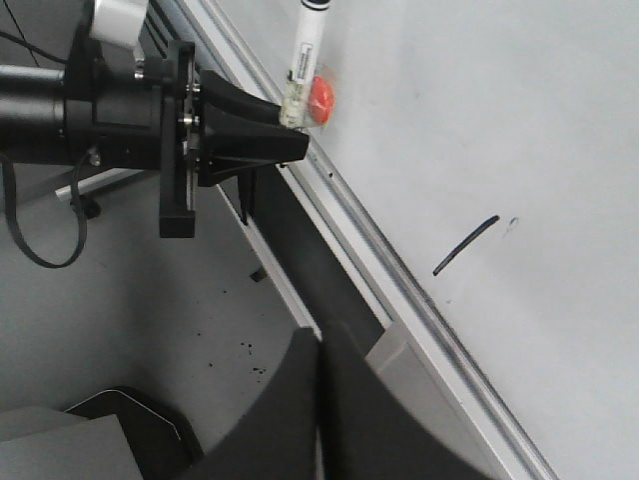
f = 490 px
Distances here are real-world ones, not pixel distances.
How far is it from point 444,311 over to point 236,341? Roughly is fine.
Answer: around 90 centimeters
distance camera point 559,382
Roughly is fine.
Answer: around 25 centimeters
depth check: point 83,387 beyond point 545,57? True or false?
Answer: true
